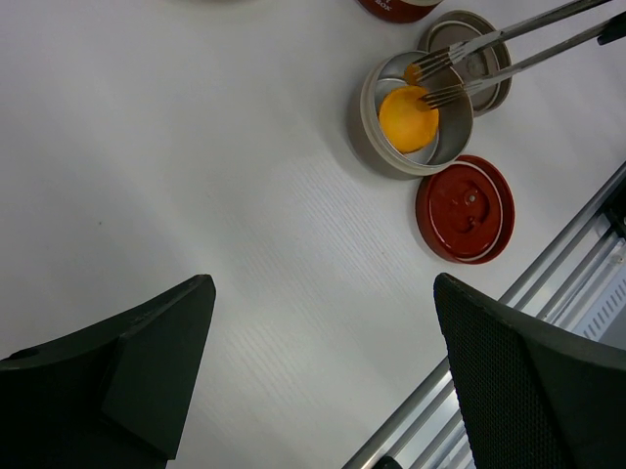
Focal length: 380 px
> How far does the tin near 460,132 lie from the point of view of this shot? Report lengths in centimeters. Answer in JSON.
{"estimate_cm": 37.5}
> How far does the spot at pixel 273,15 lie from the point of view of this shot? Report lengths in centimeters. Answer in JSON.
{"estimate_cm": 35.9}
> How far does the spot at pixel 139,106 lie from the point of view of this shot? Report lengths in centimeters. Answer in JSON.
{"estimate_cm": 31.3}
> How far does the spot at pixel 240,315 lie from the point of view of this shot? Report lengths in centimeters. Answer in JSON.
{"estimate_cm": 32.7}
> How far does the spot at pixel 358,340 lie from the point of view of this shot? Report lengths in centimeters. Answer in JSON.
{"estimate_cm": 36.2}
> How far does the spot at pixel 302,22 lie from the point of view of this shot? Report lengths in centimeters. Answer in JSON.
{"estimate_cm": 36.9}
